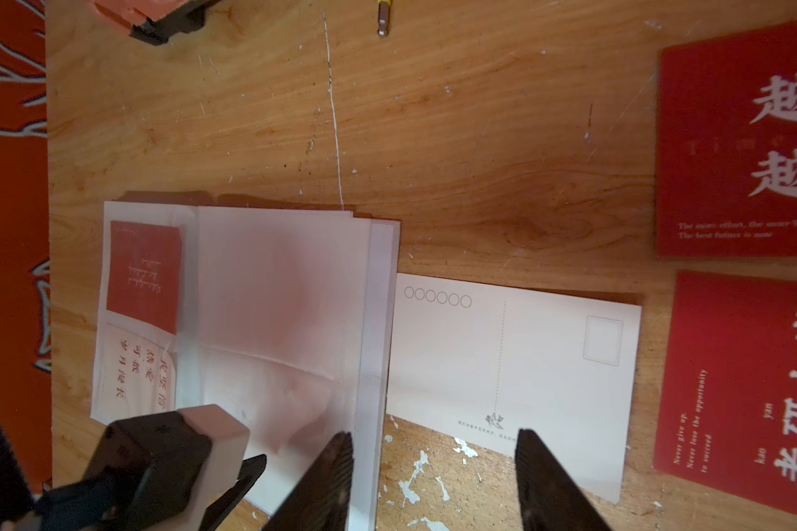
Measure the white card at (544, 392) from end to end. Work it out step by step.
Physical span ≈ 14.2 cm
Edges: (390, 372), (630, 403)
Span in pixels = √((630 − 390)² + (403 − 372)²) = 242 px
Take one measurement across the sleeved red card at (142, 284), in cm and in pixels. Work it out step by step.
Physical span ≈ 9.2 cm
Edges: (140, 320), (147, 224)
Span in pixels = √((147 − 140)² + (320 − 224)²) = 96 px
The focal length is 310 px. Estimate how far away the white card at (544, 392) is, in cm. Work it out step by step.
Depth = focal length × physical span / span in pixels = 310 × 14.2 / 242 = 18.2 cm
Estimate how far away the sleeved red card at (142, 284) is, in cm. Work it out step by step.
Depth = focal length × physical span / span in pixels = 310 × 9.2 / 96 = 29.7 cm
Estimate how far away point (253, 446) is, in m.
0.273
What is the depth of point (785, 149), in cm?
13.3
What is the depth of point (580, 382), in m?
0.167
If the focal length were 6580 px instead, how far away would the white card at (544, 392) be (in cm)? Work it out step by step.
Depth = focal length × physical span / span in pixels = 6580 × 14.2 / 242 = 386.1 cm
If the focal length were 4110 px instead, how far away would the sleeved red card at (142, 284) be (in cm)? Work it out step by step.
Depth = focal length × physical span / span in pixels = 4110 × 9.2 / 96 = 393.9 cm
